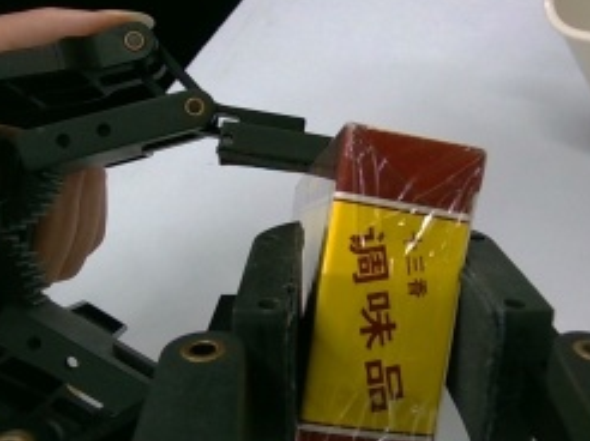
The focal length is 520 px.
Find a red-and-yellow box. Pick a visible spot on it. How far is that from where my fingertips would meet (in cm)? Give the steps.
Where the fingertips would meet: at (364, 262), depth: about 11.2 cm
Red-and-yellow box: at (384, 214), depth: about 7.6 cm
Forward = object depth - fingertip depth = 7.6 - 11.2 = -3.6 cm
Right of the fingertips: about 0.0 cm
Down from the fingertips: about -0.9 cm
Total distance = sqrt(forward^2 + right^2 + down^2) = sqrt((-3.6)^2 + 0.0^2 + (-0.9)^2) = 3.7 cm
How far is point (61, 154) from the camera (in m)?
0.13
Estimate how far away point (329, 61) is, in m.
0.34
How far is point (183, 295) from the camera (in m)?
0.30
